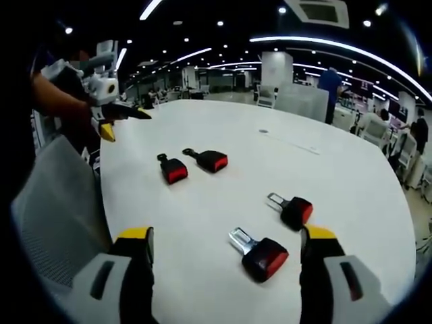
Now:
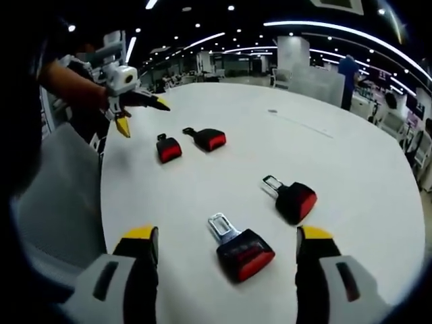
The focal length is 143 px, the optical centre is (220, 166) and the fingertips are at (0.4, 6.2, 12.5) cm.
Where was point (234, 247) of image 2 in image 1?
[255, 253]
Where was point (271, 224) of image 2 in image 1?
[279, 233]
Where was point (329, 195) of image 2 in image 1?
[323, 206]
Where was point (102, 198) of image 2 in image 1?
[107, 215]
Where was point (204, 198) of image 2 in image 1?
[218, 215]
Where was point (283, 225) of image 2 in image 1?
[289, 232]
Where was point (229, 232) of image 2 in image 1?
[249, 242]
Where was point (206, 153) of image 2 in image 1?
[210, 174]
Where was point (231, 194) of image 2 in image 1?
[242, 211]
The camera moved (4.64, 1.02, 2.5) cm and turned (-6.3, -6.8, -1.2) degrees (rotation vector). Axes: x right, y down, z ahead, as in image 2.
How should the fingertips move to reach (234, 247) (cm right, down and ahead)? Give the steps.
Match in image 1: (255, 253)
Lens distortion: too large to triangulate
Depth by eye ≈ 12.1 cm
Right of the camera ≈ 1.3 cm
Down from the camera ≈ 7.8 cm
From the fingertips = (right, down, depth) − fingertips = (1.3, 7.8, 12.1) − (0.4, 6.2, 12.5) = (0.9, 1.6, -0.4) cm
Between the fingers? maybe
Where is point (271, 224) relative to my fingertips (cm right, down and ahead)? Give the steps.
Match in image 1: (279, 233)
Lens distortion: too large to triangulate
Depth by eye ≈ 16.5 cm
Right of the camera ≈ 6.6 cm
Down from the camera ≈ 7.5 cm
From the fingertips = (right, down, depth) − fingertips = (6.6, 7.5, 16.5) − (0.4, 6.2, 12.5) = (6.2, 1.3, 4.0) cm
Between the fingers? no
